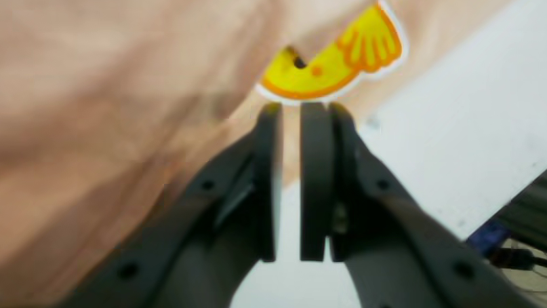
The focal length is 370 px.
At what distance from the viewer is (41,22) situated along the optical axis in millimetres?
128

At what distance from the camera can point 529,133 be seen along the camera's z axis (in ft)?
0.674

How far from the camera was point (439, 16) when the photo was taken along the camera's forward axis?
171 millimetres

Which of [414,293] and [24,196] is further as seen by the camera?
[24,196]

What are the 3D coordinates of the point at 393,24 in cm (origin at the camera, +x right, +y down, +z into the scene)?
(5.5, -6.0, 16.6)

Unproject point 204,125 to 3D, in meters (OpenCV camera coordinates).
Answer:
(-0.028, -0.012, 0.154)

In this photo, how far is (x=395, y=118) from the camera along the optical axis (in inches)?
7.22

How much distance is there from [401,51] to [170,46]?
0.104 m

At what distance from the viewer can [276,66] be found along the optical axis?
0.158 meters

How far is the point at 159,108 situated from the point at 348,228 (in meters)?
0.087

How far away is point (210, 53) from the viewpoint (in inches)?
5.66

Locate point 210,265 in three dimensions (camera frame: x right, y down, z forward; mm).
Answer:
(-13, 24, 80)

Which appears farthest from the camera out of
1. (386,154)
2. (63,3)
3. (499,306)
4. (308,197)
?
(386,154)

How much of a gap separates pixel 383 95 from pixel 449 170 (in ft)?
0.194

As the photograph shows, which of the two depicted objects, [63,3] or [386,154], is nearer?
[63,3]

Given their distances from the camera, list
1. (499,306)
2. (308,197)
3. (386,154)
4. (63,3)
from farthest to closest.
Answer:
(386,154), (63,3), (308,197), (499,306)

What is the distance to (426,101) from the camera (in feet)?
0.610

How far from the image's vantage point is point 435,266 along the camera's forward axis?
61mm

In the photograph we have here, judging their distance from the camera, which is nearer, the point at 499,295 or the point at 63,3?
the point at 499,295

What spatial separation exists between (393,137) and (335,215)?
106 mm

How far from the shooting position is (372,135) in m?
0.181

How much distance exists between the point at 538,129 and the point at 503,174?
0.036m

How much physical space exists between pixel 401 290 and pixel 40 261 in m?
0.131
